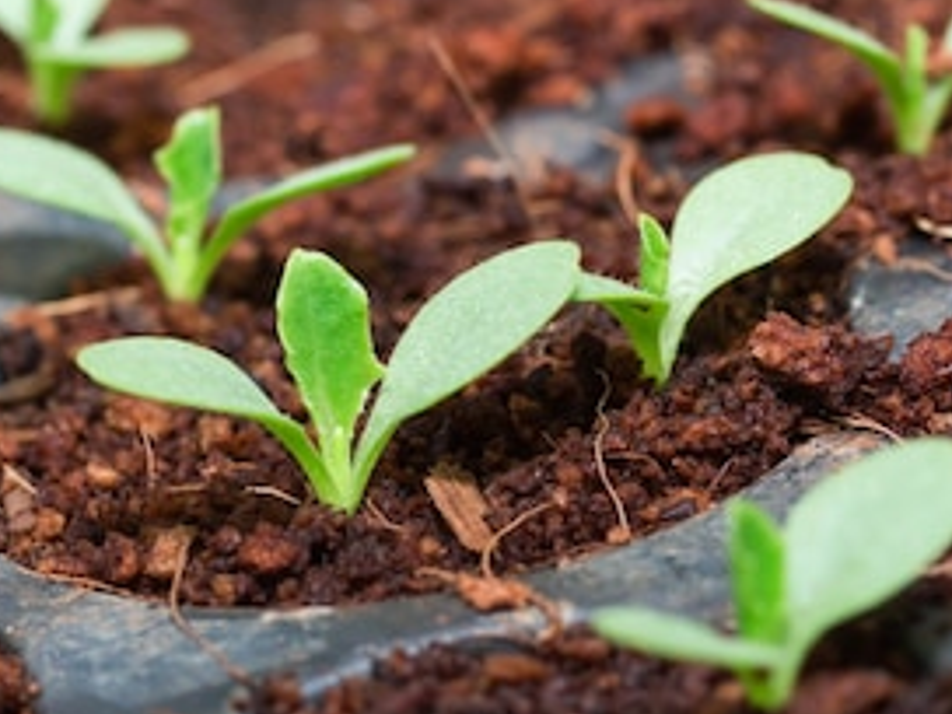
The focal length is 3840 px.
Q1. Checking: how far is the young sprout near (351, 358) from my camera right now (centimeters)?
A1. 18.4 centimeters.

